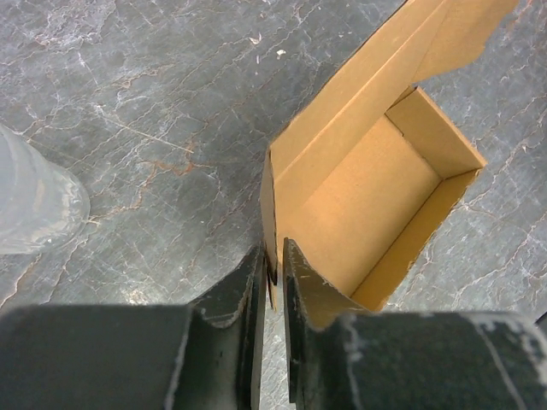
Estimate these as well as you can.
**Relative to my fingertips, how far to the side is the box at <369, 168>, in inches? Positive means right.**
3.4

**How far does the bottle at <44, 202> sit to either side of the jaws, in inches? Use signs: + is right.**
-4.8

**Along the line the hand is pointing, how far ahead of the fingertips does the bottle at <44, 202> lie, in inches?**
1.3

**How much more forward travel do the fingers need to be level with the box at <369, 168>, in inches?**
5.5

